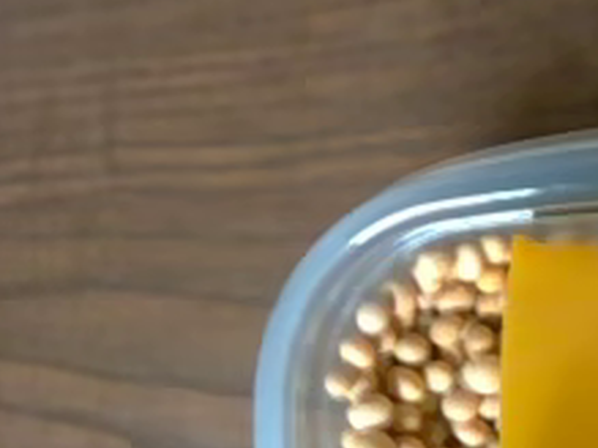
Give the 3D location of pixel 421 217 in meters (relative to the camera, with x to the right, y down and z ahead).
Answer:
(0.020, -0.001, 0.140)

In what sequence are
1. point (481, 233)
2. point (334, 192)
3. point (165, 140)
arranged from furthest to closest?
point (165, 140), point (334, 192), point (481, 233)

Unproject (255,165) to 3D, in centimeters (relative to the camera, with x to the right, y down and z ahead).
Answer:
(-1.0, -1.5, 23.4)

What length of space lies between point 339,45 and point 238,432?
0.10 m

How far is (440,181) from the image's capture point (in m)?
0.14

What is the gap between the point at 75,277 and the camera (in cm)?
26.1

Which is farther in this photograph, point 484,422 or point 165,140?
point 165,140

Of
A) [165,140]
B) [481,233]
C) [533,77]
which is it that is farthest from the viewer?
[165,140]

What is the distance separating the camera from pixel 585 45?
7.66 inches

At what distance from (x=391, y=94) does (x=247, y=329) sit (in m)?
0.07

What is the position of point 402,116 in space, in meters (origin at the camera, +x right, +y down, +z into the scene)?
(0.026, -0.026, 0.215)

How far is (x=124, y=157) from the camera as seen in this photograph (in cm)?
25.3

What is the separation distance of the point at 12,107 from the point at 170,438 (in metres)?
0.10

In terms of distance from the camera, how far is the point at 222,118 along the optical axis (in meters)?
0.24

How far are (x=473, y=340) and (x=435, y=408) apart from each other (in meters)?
0.01

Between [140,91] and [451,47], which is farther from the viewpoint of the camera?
[140,91]

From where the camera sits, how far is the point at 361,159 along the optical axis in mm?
220

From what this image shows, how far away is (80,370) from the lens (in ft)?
0.86

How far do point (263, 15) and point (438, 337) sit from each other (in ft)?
0.37

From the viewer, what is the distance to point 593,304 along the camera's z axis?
12.0 centimetres

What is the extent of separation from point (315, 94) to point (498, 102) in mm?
47

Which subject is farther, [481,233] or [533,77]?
[533,77]

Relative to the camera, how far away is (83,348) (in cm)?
26.1
